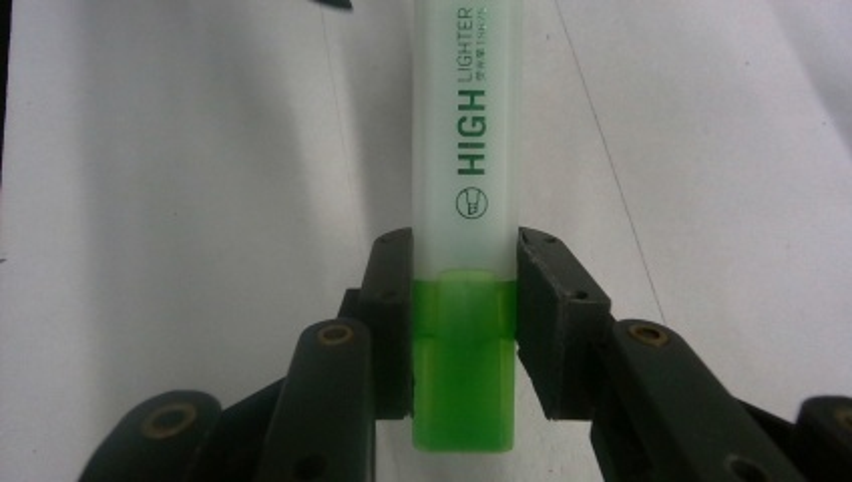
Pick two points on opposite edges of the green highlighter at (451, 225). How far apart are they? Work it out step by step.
True size ≈ 1.9 cm
Edge pixels: (415, 225), (515, 226)
Apparent size = √((515 - 415)² + (226 - 225)²) = 100 px
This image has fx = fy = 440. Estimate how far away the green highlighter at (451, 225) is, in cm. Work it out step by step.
Distance from the camera = focal length · true size / apparent size = 440 · 1.9 / 100 = 8.4 cm
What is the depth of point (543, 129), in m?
0.16
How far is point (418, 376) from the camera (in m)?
0.08
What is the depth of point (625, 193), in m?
0.15
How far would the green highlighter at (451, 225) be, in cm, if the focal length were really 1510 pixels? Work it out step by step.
Distance from the camera = focal length · true size / apparent size = 1510 · 1.9 / 100 = 28.7 cm
